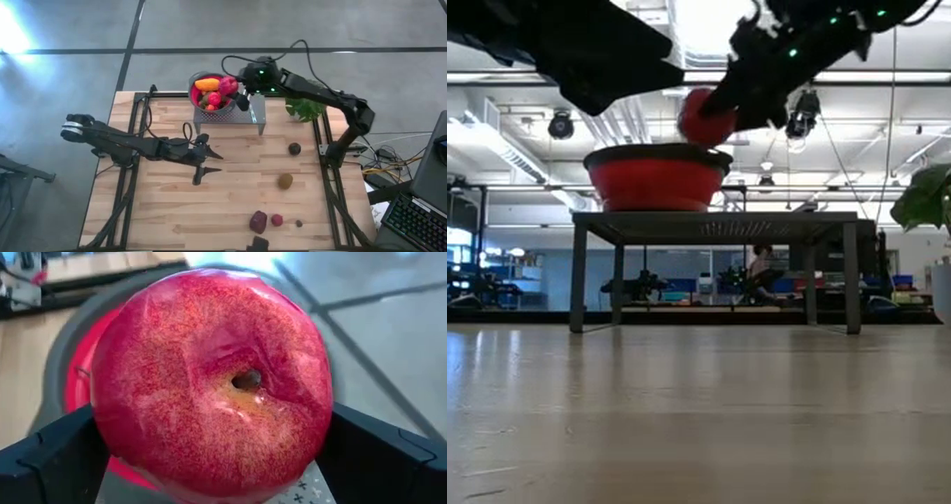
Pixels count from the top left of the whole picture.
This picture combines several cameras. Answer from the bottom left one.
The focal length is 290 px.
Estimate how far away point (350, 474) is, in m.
0.079
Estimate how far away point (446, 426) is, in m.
1.387
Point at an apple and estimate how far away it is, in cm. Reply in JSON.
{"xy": [211, 383], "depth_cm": 7.9}
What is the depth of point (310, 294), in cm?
207.1
